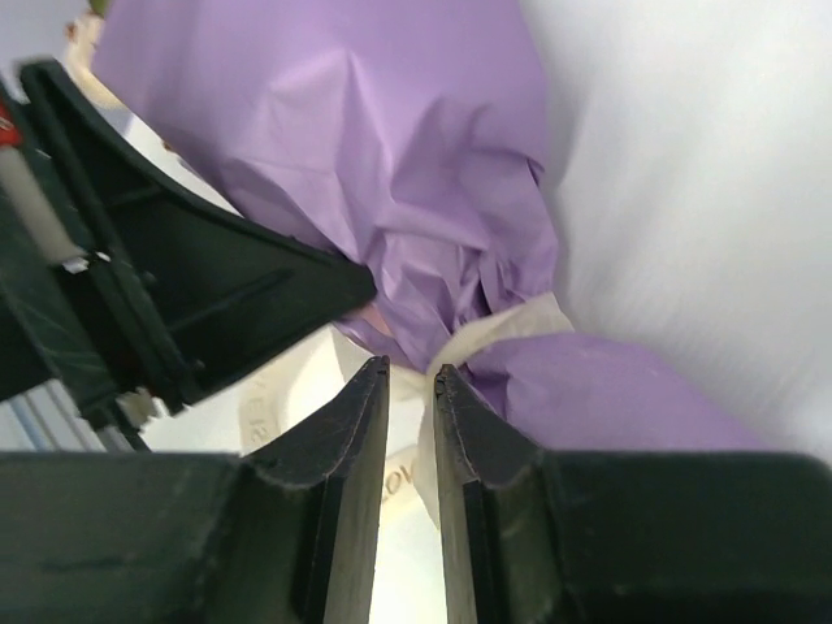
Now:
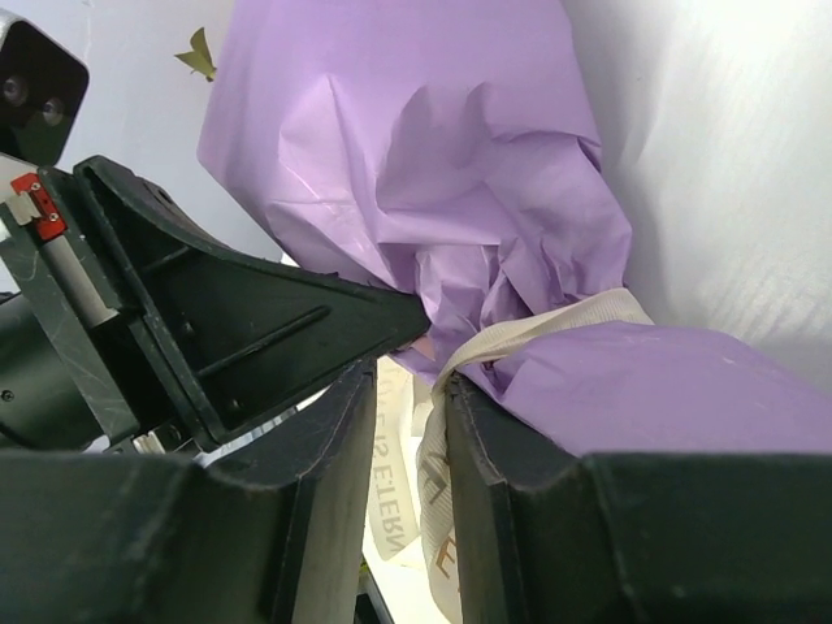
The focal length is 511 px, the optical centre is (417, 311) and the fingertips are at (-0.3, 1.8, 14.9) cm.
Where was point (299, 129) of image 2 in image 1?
[294, 92]
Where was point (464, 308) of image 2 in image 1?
[431, 297]
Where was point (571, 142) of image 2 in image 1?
[522, 161]
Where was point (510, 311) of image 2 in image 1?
[474, 306]
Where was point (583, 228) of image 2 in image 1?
[522, 235]
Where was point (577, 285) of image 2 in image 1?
[513, 283]
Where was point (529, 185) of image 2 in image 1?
[488, 192]
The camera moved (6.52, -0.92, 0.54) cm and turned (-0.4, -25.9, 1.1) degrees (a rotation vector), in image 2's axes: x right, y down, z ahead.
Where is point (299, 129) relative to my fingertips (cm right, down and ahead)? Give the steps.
In image 1: (294, 92)
Lens distortion: small
Corrected for the turn = (294, 92) rotated by (0.4, 25.9, -1.1) degrees = (525, 89)
Parallax in x = 525 − 299 = 226 px
Pixels from centre = 525 − 417 = 108 px
Depth = (focal length × move right − pixels from centre × move ahead) ÷ parallax = (511 × 6.52 − 108 × 0.54) ÷ 226 = (3331.72 − 58.32) ÷ 226 = 3273.4 ÷ 226 = 14.5 cm
Right of the camera = (x − centre x) × depth ÷ focal length = (299 − 417) × 14.5 ÷ 511 = -3.3 cm
Down from the camera = (y − centre y) × depth ÷ focal length = (129 − 311) × 14.5 ÷ 511 = -5.2 cm
From the fingertips = (right, down, depth) − fingertips = (-3.3, -5.2, 14.5) − (-0.3, 1.8, 14.9) = (-3.0, -7.0, -0.4) cm
Would the fingertips close on that exact spot? no
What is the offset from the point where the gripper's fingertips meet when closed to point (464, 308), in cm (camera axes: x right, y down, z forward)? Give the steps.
In image 1: (431, 297)
Lens distortion: small
Corrected for the turn = (431, 297) rotated by (0.4, 25.9, -1.1) degrees = (682, 289)
Parallax in x = 682 − 464 = 218 px
Pixels from centre = 682 − 417 = 265 px
Depth = (focal length × move right − pixels from centre × move ahead) ÷ parallax = (511 × 6.52 − 265 × 0.54) ÷ 218 = (3331.72 − 143.1) ÷ 218 = 3188.62 ÷ 218 = 14.6 cm
Right of the camera = (x − centre x) × depth ÷ focal length = (464 − 417) × 14.6 ÷ 511 = 1.3 cm
Down from the camera = (y − centre y) × depth ÷ focal length = (308 − 311) × 14.6 ÷ 511 = -0.1 cm
From the fingertips = (right, down, depth) − fingertips = (1.3, -0.1, 14.6) − (-0.3, 1.8, 14.9) = (1.6, -1.9, -0.3) cm
Would the fingertips close on that exact spot? maybe
